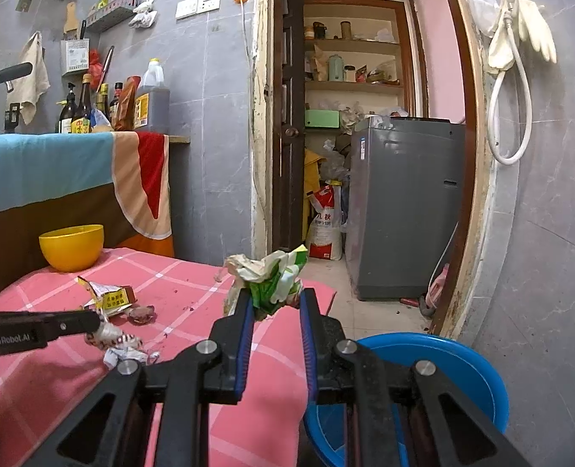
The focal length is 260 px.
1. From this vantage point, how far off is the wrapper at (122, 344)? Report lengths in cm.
16.8 centimetres.
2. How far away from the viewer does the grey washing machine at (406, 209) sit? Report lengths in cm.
103.5 centimetres.
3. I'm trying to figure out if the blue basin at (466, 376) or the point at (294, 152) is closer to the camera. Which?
The blue basin at (466, 376).
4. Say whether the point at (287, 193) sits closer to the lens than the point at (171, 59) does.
Nope.
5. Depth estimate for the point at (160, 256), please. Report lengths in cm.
43.7 centimetres.
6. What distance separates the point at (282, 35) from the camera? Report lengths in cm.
130.0 centimetres.
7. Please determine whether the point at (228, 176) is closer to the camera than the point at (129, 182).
Nope.
